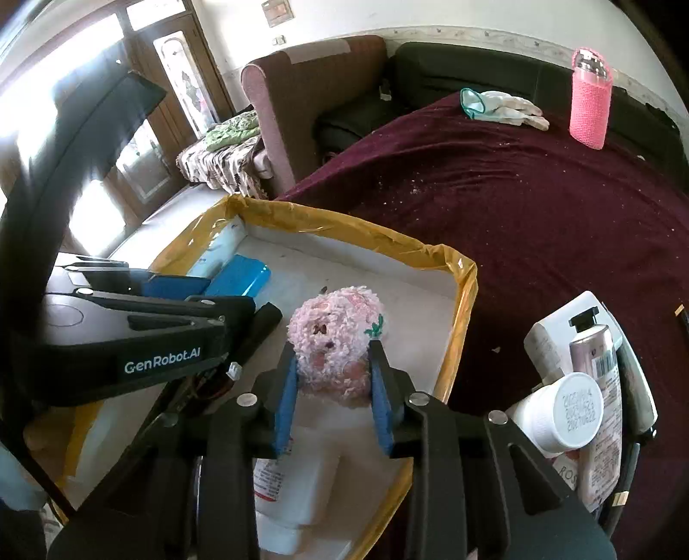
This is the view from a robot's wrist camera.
### would the pink fluffy puff be more than 0.06 metres across
nope

